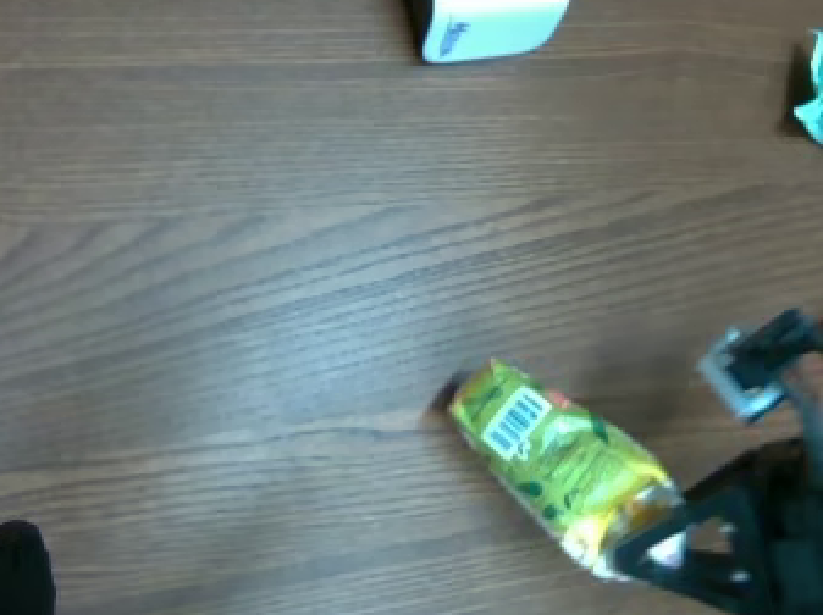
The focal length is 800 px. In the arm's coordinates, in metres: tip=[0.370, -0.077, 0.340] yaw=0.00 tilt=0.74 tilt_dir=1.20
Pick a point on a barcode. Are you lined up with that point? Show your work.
Barcode: at (526, 408)
Spot straight below the gripper: (244, 491)
Offset right in the image ≈ 0.133 m
Offset up in the image ≈ 0.043 m
Image right, in the arm's axes = (cos(yaw), sin(yaw)) = (cos(0.00), sin(0.00)) = (1.000, 0.000)
Image up, in the arm's axes = (-sin(yaw), cos(yaw)) = (0.000, 1.000)
Move = offset right × image right + offset up × image up = 0.133 × (1.000, 0.000) + 0.043 × (0.000, 1.000) = (0.133, 0.043) m
New position = tip + move = (0.370, -0.077) + (0.133, 0.043) = (0.503, -0.034) m
Distance to move = √(0.133² + 0.043²) = 0.140 m
Lined up (within 0.02 m)? 0.140 ≥ 0.02, so no
